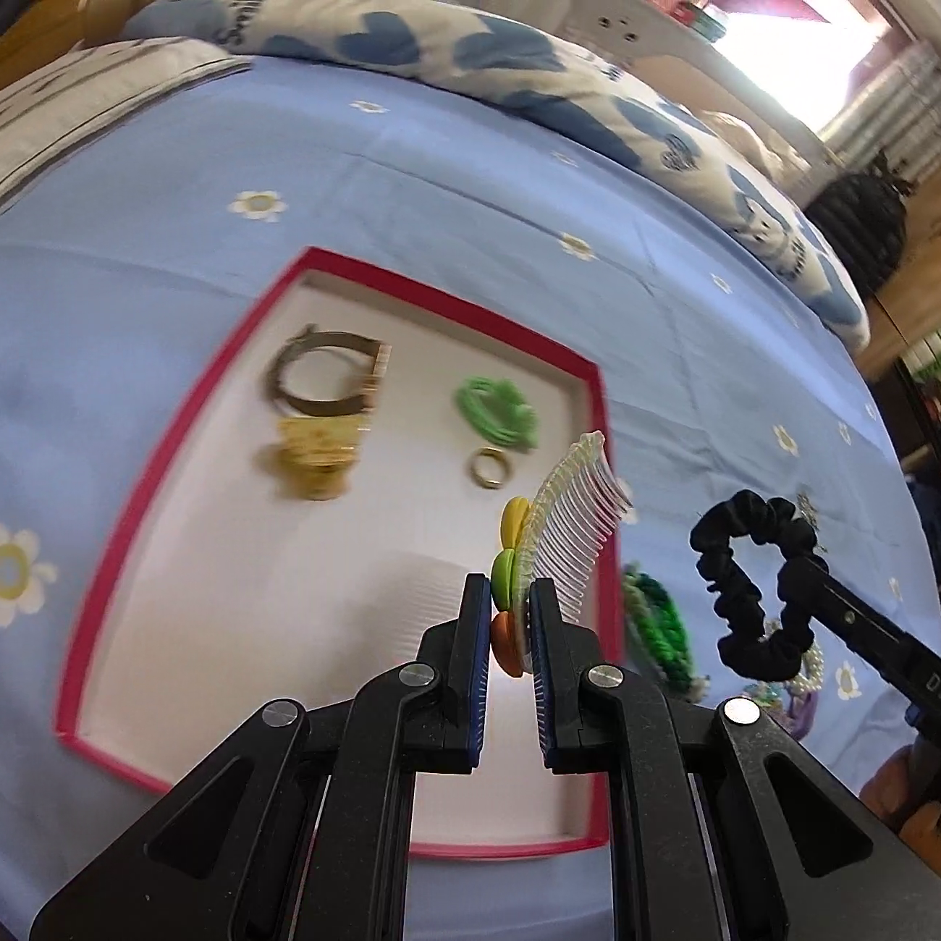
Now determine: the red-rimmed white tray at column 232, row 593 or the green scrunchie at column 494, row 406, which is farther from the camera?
Between the red-rimmed white tray at column 232, row 593 and the green scrunchie at column 494, row 406, the one lying at greater depth is the green scrunchie.
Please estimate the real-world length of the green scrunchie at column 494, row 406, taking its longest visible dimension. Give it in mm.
The overall length of the green scrunchie at column 494, row 406 works out to 56 mm.
